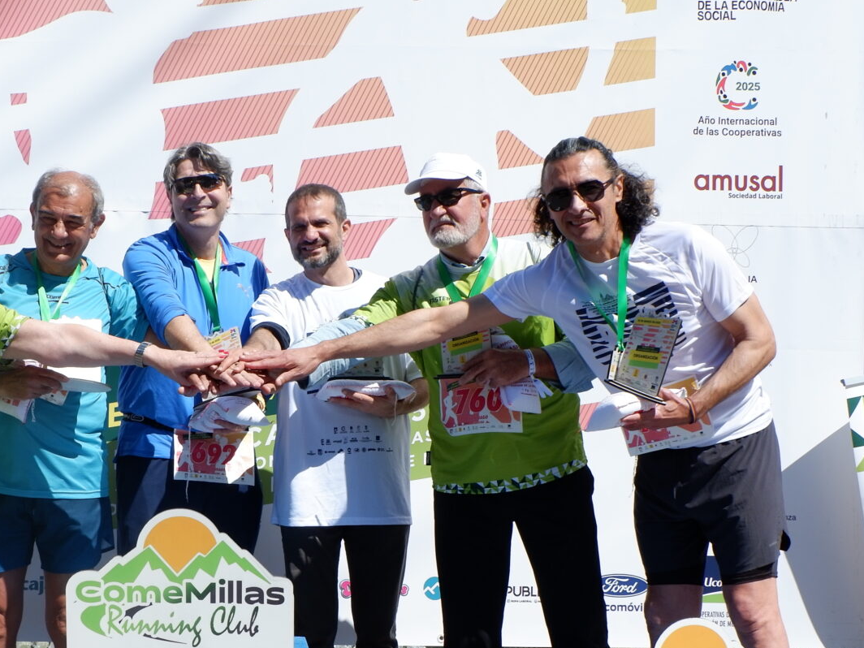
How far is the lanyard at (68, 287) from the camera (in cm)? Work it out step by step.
Endpoints: (82, 256), (39, 318)
Physical size ≈ 19.3 cm
Size in the image = √((82 - 39)² + (318 - 256)²) = 75 px
Focal length ≈ 1390 px
Depth = focal length · physical size / size in the image = 1390 · 19.3 / 75 = 357.7 cm
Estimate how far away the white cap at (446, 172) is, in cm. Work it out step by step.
Endpoints: (404, 187), (488, 186)
Physical size ≈ 21.8 cm
Size in the image = √((488 - 404)² + (187 - 186)²) = 84 px
Depth = focal length · physical size / size in the image = 1390 · 21.8 / 84 = 360.7 cm
